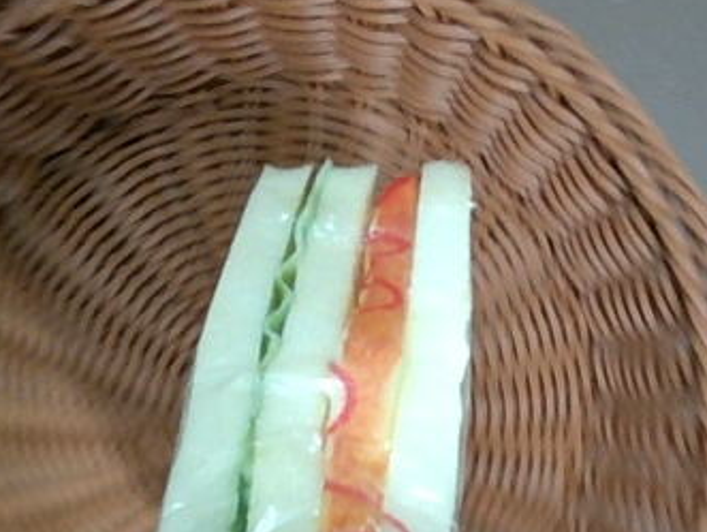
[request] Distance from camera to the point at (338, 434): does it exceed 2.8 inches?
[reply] yes
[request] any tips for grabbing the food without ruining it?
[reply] grip it gently by the sides, since the soft bread could squash and the plastic wrap could slip.
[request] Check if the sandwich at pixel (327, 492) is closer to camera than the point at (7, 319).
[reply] yes
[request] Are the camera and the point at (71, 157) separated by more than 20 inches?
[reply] no
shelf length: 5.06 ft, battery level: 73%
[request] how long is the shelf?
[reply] the shelf is 5.06 ft long.
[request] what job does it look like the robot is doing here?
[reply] it looks like it's picking up or placing a wrapped sandwich in a woven basket.
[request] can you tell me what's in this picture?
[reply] a plastic-wrapped sandwich with white bread and green and orange-red layers sits in a brown woven basket.
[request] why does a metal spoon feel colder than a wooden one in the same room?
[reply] metal conducts heat away from your hand faster than wood does.
